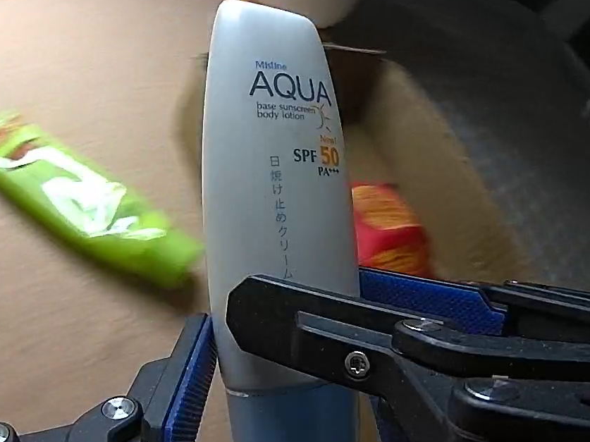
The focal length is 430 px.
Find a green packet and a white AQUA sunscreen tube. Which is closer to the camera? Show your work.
Green packet: at (75, 199), depth ≈ 20.9 cm
White AQUA sunscreen tube: at (276, 188), depth ≈ 11.0 cm
Comparison: 11.0 < 20.9
Closer to the camera: white AQUA sunscreen tube
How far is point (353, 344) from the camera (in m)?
0.075
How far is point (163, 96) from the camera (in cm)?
29.0
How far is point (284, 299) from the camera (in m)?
0.092
